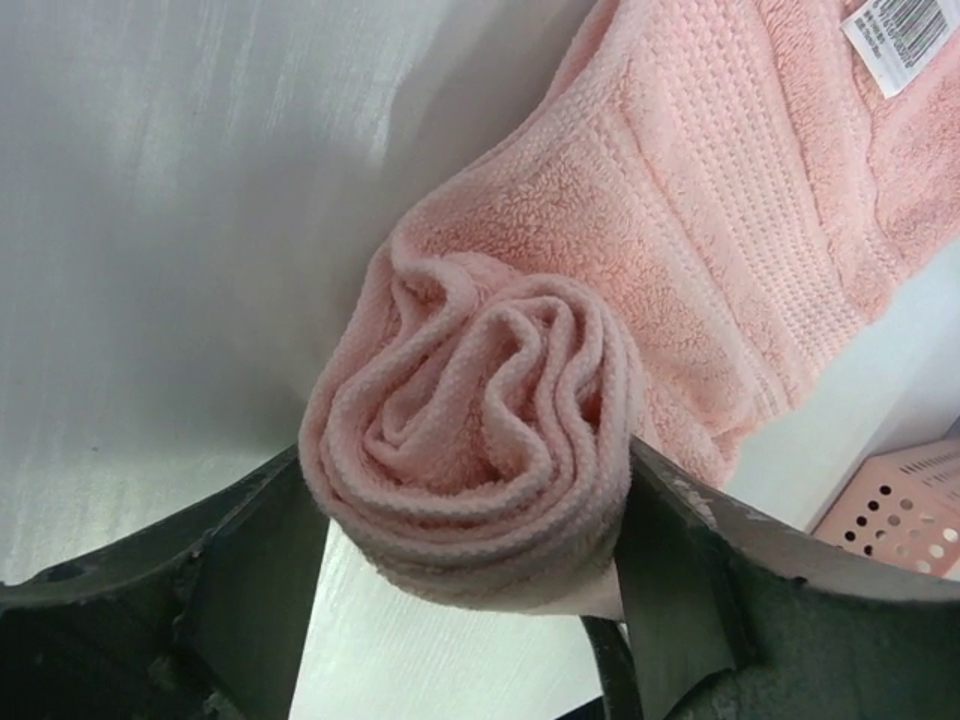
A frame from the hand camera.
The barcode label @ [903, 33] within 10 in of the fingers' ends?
Yes
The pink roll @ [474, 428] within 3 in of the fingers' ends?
Yes
